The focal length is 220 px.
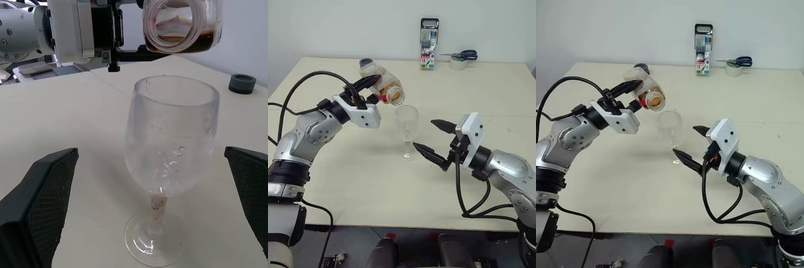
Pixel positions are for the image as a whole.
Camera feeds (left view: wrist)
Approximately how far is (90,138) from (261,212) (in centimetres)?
34.0

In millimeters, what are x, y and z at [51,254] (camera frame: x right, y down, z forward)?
(-27, 39, 70)

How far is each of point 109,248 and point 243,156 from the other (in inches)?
7.59

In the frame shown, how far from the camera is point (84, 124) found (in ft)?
1.423

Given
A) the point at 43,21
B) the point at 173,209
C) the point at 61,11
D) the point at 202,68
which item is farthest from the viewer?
the point at 202,68

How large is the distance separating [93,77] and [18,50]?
1.494 feet

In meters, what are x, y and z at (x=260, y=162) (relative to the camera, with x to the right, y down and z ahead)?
(0.045, 0.010, 0.079)

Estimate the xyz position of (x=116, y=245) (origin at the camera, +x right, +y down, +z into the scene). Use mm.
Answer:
(-18, 119, 233)

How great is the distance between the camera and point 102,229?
0.247 m

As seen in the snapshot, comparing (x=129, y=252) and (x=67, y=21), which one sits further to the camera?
(x=129, y=252)

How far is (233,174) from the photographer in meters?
0.099

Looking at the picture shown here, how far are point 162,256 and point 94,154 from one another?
0.598ft

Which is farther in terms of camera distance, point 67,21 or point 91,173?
point 91,173

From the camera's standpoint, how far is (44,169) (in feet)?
0.238

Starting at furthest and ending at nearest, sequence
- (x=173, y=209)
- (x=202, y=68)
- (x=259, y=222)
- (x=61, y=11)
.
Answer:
(x=202, y=68) → (x=173, y=209) → (x=61, y=11) → (x=259, y=222)

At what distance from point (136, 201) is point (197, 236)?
0.266ft

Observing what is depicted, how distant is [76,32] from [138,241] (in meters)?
0.210

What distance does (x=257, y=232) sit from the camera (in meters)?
0.079

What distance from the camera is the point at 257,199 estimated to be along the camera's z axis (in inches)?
3.12

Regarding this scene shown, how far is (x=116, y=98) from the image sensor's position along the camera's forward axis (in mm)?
542

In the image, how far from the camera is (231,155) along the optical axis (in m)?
0.101

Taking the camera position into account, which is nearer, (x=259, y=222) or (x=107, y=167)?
(x=259, y=222)

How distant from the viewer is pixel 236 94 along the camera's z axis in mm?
566
